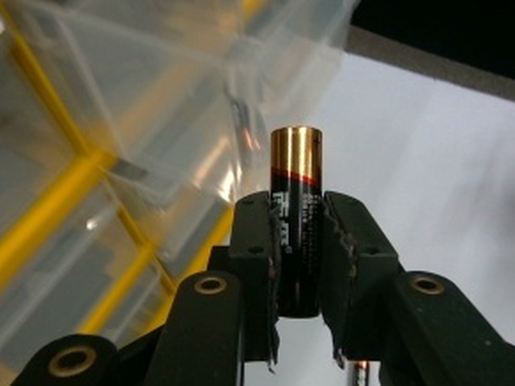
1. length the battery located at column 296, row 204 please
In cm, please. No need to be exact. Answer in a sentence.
I'd guess 5 centimeters.
